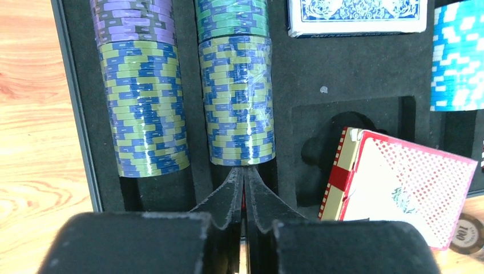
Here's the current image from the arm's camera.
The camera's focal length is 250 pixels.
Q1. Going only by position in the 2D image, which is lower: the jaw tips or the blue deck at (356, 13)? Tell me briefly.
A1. The jaw tips are lower in the 2D image.

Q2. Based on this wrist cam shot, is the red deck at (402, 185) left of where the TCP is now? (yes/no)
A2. No.

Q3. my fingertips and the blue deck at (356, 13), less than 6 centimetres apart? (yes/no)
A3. No.

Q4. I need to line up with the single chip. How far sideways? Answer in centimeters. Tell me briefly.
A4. Best guess: 21.7 centimetres to the right.

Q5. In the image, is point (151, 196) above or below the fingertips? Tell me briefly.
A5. In the image, point (151, 196) is below the fingertips.

